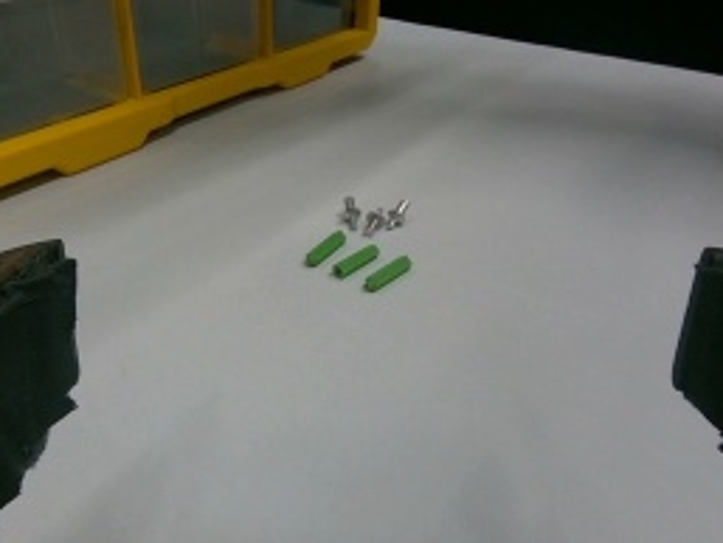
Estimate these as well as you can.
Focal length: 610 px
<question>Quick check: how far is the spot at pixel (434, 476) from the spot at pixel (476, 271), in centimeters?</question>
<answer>I'd say 11.0cm.</answer>
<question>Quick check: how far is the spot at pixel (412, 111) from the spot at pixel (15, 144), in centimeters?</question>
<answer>I'd say 25.6cm.</answer>
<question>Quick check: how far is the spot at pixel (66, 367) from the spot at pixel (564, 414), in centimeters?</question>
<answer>I'd say 16.4cm.</answer>
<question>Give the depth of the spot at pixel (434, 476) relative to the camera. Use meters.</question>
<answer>0.181m, roughly.</answer>
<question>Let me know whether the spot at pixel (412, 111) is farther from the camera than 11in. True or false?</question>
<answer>True.</answer>
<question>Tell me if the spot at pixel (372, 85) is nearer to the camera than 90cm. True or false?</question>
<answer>True.</answer>
